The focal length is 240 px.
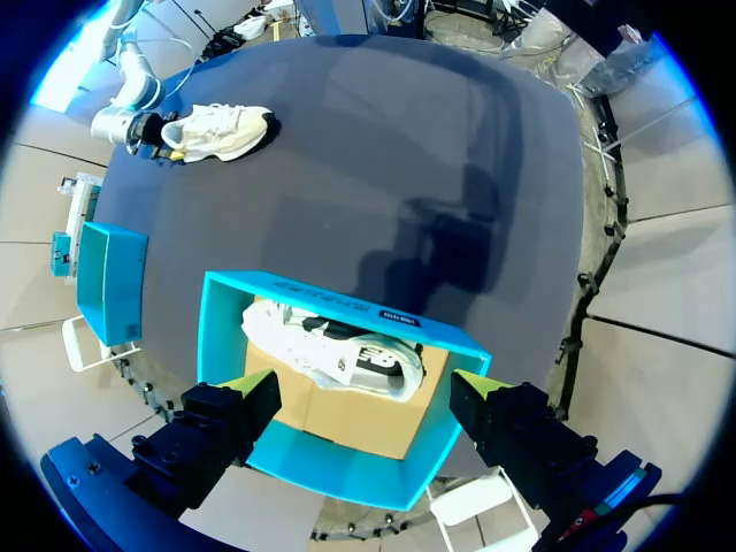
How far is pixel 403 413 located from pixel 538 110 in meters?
0.704

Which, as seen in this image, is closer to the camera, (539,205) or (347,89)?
(539,205)

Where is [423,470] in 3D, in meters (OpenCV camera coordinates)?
(0.087, 0.284, 0.276)

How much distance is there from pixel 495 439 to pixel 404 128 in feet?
1.511

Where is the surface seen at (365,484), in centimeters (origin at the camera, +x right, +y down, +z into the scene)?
(-0.1, 34.5, 30.7)

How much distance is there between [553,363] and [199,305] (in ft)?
2.452

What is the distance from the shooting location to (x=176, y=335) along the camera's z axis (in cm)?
44.9

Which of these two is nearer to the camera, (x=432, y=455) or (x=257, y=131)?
(x=432, y=455)

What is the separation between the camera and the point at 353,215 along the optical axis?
15.45 inches

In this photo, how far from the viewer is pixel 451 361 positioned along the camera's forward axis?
359 millimetres

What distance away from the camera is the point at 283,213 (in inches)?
16.00

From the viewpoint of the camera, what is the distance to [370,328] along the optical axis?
0.254 m

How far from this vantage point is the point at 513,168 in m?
0.357

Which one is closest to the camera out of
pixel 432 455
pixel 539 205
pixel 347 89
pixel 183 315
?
pixel 432 455

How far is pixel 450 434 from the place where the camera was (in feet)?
0.837

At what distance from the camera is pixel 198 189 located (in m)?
0.429

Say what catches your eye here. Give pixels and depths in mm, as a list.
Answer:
- teal cardboard shoebox [219, 345]: 324 mm

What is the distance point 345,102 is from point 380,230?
27.9cm
